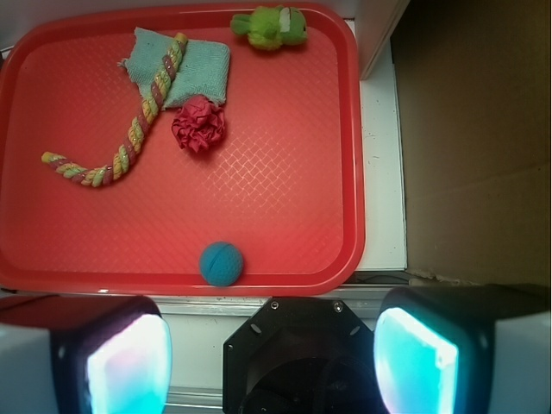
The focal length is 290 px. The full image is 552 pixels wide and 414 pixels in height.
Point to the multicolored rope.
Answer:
(129,145)

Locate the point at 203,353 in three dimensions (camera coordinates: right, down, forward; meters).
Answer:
(-0.060, 0.146, 0.288)

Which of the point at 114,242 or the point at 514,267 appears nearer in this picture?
the point at 514,267

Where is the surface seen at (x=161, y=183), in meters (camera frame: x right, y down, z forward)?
(-0.107, -0.030, 0.302)

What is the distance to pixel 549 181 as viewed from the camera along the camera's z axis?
0.433 feet

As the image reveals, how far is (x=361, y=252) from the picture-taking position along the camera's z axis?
0.281 m

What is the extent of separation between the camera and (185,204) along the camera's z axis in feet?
0.983

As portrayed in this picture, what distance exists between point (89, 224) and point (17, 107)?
18.1 centimetres

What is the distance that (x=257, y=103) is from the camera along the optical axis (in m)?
0.305

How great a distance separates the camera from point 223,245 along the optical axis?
269 mm

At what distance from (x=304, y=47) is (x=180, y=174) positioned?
195 mm

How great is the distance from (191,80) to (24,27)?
0.250 metres

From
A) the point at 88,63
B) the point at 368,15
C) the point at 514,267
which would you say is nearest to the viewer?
the point at 514,267

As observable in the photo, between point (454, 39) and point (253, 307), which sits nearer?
point (454, 39)

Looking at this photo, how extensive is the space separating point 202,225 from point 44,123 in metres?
0.226

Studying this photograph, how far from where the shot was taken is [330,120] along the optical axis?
0.301 meters

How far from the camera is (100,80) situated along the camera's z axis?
314 mm

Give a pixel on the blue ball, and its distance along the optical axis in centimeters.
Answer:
(221, 263), 26.3 centimeters

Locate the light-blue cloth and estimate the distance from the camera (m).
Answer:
[203, 69], 0.300 m

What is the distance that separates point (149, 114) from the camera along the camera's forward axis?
0.963ft
